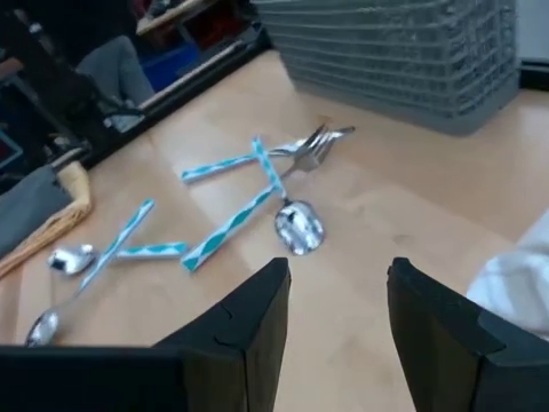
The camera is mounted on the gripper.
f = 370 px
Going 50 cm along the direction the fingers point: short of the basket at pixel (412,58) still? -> Nope
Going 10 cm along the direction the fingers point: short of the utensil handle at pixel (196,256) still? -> Yep
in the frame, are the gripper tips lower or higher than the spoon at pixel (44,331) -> Higher
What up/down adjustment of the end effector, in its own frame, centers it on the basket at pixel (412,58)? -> 6.5 cm up
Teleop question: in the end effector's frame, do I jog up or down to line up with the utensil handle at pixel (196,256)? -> Down
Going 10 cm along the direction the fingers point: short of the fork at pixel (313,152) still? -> Yep
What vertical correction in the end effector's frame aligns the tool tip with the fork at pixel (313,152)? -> 3.0 cm down
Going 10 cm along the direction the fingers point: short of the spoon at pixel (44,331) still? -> Yep
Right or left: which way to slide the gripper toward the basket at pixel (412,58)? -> Right
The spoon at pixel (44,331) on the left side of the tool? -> Yep
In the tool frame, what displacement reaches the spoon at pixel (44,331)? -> 25.7 cm left; 17.5 cm down; 18.7 cm forward
